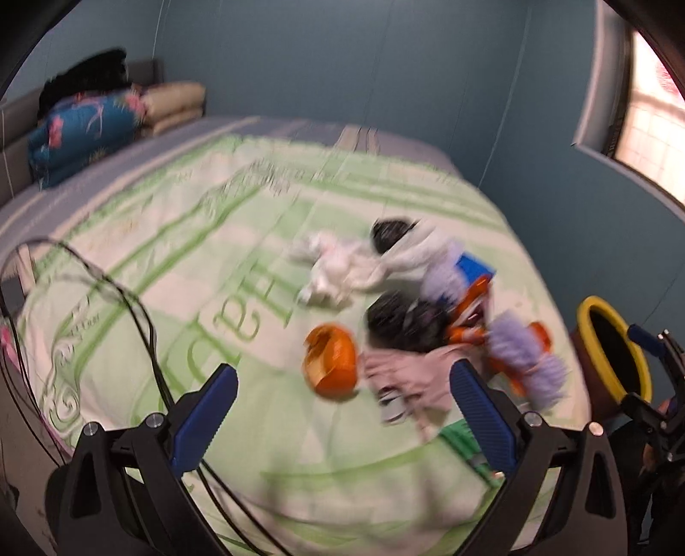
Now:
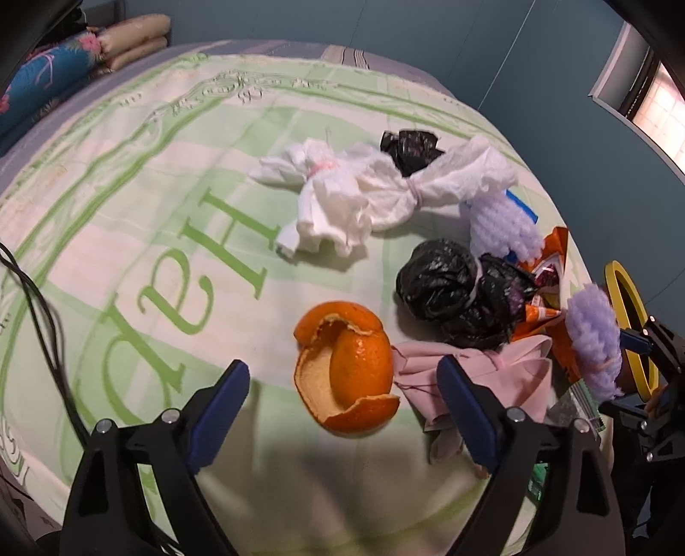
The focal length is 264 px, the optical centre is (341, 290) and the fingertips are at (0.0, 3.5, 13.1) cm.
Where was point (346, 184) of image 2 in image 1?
[338, 262]
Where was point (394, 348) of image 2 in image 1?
[362, 353]
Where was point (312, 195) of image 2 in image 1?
[319, 268]
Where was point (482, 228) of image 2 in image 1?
[425, 282]
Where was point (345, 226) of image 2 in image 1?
[338, 287]
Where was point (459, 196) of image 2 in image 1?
[410, 265]
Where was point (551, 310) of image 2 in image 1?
[478, 333]
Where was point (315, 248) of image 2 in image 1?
[320, 300]
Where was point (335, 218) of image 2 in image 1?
[331, 283]
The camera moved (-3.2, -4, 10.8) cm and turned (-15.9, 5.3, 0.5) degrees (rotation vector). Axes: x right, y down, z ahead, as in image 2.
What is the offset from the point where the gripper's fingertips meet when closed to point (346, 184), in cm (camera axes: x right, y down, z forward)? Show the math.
In image 1: (338, 262)
Lens distortion: small
Without the rotation = (338, 262) rotated by (15.9, -5.3, -0.5) degrees = (312, 183)
Disparity in x = 312 − 346 = -34 px
Pixels from centre = 312 − 341 = -29 px
Depth = (focal length × move right − pixels from centre × move ahead) ÷ disparity = (264 × (-3.2) − (-29) × 10.8) ÷ (-34) = (-844.8 − (-313.2)) ÷ (-34) = -531.6 ÷ (-34) = 15.6 cm
Right of the camera ≈ 0.3 cm
Down from the camera ≈ -6.6 cm
From the fingertips = (right, down, depth) − fingertips = (0.3, -6.6, 15.6) − (0.0, 3.5, 13.1) = (0.3, -10.1, 2.5) cm
Is that point where the fingertips would close? no
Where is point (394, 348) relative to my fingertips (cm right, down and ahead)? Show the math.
In image 1: (362, 353)
Lens distortion: small
Without the rotation = (362, 353) rotated by (15.9, -5.3, -0.5) degrees = (337, 278)
Disparity in y = 278 − 348 = -70 px
Pixels from centre = 278 − 290 = -12 px
Depth = (focal length × move down − pixels from centre × move ahead) ÷ disparity = (264 × (-4) − (-12) × 10.8) ÷ (-70) = (-1056 − (-129.6)) ÷ (-70) = -926.4 ÷ (-70) = 13.2 cm
Right of the camera ≈ 2.8 cm
Down from the camera ≈ 3.1 cm
From the fingertips = (right, down, depth) − fingertips = (2.8, 3.1, 13.2) − (0.0, 3.5, 13.1) = (2.8, -0.4, 0.1) cm
Is that point where the fingertips would close? maybe
